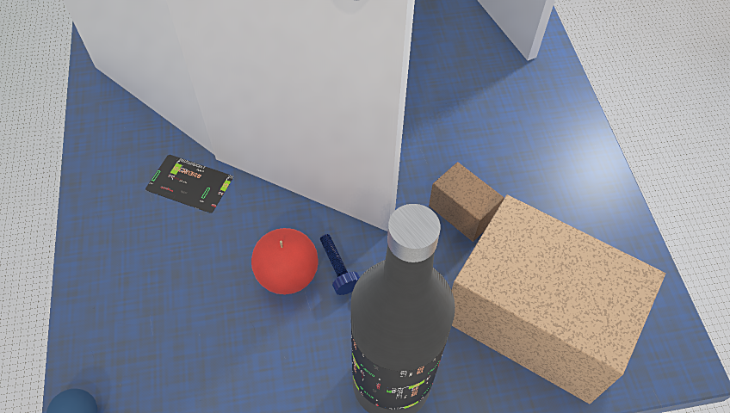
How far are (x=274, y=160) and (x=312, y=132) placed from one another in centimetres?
9.2

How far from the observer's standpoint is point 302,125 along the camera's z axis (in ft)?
2.060

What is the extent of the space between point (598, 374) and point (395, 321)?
234 millimetres

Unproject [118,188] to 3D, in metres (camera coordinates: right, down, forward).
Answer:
(-0.281, -0.021, 0.750)

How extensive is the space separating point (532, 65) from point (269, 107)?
1.286ft

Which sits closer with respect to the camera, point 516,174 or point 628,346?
point 628,346

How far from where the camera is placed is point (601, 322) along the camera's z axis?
22.47 inches

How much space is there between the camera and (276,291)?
2.142 feet

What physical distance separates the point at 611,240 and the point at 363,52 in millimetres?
378

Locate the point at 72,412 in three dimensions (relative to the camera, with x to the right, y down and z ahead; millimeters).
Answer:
(-257, 181, 579)

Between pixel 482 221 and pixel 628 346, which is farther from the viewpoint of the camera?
pixel 482 221

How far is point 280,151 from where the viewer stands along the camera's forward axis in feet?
2.255

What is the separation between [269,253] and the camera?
641mm

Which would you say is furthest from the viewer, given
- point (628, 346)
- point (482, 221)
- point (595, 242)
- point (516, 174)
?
point (516, 174)

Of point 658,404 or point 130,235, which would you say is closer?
point 658,404

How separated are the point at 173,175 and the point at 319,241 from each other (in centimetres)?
19.1

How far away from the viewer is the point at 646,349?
65.6cm

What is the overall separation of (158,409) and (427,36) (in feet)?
1.855

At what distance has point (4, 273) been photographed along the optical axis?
1.657m

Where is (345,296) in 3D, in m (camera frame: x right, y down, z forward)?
(-0.020, 0.093, 0.683)

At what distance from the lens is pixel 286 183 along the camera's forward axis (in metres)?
0.738

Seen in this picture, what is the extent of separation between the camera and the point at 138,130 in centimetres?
79.4

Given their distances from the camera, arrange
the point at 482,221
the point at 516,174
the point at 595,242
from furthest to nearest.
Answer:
the point at 516,174
the point at 482,221
the point at 595,242
